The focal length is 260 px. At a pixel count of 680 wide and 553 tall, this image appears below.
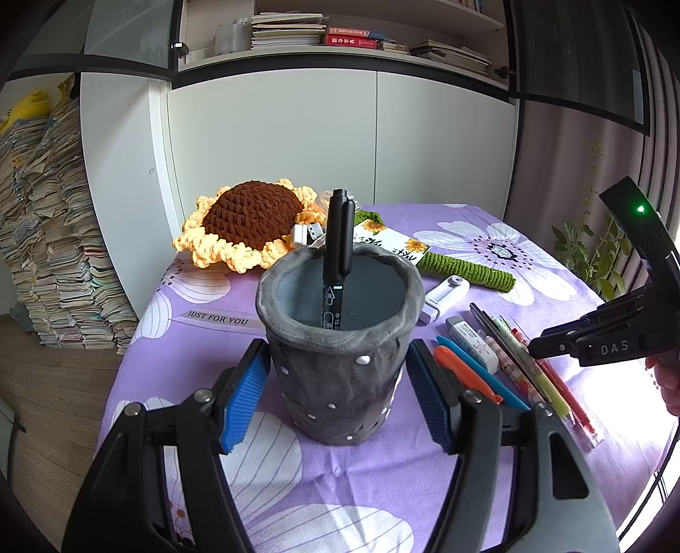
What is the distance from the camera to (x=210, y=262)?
25.3 centimetres

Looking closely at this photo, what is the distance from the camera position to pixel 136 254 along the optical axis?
53.7cm

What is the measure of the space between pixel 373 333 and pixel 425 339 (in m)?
0.14

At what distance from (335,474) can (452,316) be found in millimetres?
163

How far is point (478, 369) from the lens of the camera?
6.67 inches

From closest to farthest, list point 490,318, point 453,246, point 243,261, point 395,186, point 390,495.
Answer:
point 390,495
point 490,318
point 243,261
point 453,246
point 395,186

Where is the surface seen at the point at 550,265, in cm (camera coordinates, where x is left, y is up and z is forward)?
(-32.8, 1.9, 31.4)

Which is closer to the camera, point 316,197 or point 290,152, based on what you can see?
point 316,197

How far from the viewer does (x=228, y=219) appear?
27.1cm

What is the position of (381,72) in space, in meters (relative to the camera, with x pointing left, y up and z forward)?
(-0.100, 0.520, 0.503)

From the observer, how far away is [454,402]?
72 millimetres

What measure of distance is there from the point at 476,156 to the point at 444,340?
2.438 feet

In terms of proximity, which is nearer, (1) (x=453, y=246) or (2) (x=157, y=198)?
(1) (x=453, y=246)

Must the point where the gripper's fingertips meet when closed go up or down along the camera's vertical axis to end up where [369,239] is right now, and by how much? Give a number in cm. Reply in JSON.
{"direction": "up", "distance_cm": 7.7}

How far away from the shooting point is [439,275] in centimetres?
28.6

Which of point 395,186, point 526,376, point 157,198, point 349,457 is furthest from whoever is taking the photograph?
point 395,186

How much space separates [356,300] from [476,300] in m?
0.18

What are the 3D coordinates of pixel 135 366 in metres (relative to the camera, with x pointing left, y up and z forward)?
(0.181, -0.078, 0.166)

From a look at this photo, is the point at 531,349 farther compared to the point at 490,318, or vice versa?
the point at 490,318

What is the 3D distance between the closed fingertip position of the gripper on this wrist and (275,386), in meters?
0.07

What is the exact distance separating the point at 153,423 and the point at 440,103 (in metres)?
0.82

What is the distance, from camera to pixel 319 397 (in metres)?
0.10

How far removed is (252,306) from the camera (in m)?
0.24

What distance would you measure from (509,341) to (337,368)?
179 mm

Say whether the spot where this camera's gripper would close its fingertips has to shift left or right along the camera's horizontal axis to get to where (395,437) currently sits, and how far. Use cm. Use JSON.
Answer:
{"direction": "right", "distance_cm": 3.4}

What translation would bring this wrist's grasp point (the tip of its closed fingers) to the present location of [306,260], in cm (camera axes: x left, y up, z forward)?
(1.6, 4.2, -1.2)

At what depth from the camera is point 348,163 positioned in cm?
62.8
